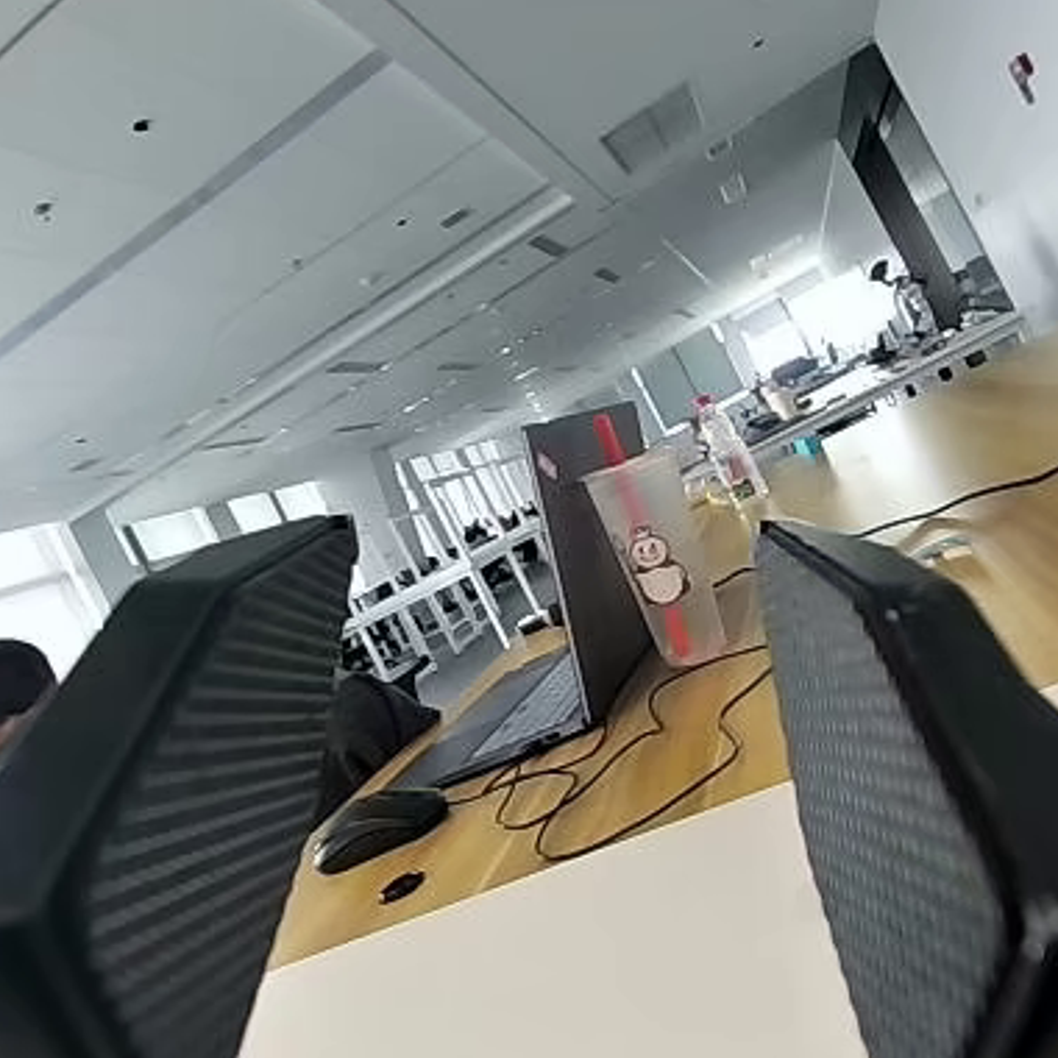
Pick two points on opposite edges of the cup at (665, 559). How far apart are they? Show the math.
Physical size ≈ 6.2 cm
Edges: (628, 574), (699, 547)
Size in the image = sqrt((699 - 628)^2 + (574 - 547)^2) = 76 px
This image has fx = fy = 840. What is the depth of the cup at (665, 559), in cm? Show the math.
Distance from the camera = focal length * physical size / size in the image = 840 * 6.2 / 76 = 68.5 cm
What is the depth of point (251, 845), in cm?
7.5
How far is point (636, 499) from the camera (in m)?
0.682
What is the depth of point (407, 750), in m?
0.904
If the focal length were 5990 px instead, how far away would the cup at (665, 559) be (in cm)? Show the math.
Distance from the camera = focal length * physical size / size in the image = 5990 * 6.2 / 76 = 488.7 cm
